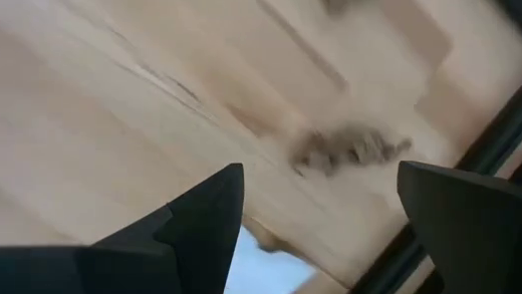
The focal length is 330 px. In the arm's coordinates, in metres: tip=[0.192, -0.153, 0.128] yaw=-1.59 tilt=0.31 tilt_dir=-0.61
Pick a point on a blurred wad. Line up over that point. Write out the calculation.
Blurred wad: pixel (348, 149)
Going straight down, the gripper lands at: (269, 122)
Gap right in the picture: about 0.064 m
Gap up in the picture: about -0.022 m
Picture right, in the arm's axes = (cos(yaw), sin(yaw)) = (cos(-1.59), sin(-1.59)) = (-0.019, -1.000)
Picture up, in the arm's axes = (-sin(yaw), cos(yaw)) = (1.000, -0.019)
Move = gap right * picture right + gap up * picture up = 0.064 * (-0.019, -1.000) + (-0.022) * (1.000, -0.019) = (-0.023, -0.064) m
Target = tip + move = (0.192, -0.153) + (-0.023, -0.064) = (0.169, -0.217) m
Distance to move = sqrt((-0.023)^2 + (-0.064)^2) = 0.068 m
Lined up before the move (within 0.02 m)? 0.068 >= 0.02, so no
